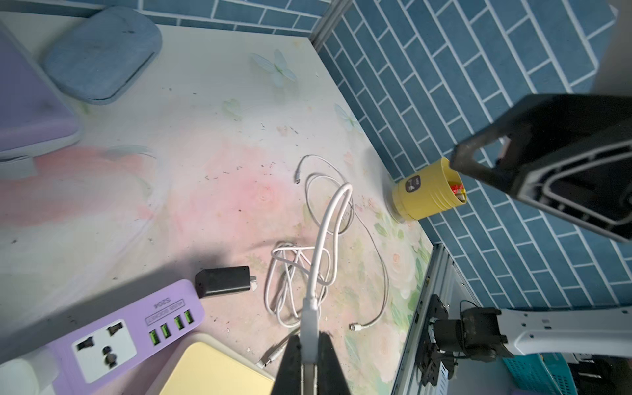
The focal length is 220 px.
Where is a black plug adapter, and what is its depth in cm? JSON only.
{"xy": [222, 280], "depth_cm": 24.0}
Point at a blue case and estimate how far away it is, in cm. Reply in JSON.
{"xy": [99, 56], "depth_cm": 25.2}
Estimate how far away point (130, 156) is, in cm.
26.6
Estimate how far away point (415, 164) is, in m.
0.67
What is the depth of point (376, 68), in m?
0.62
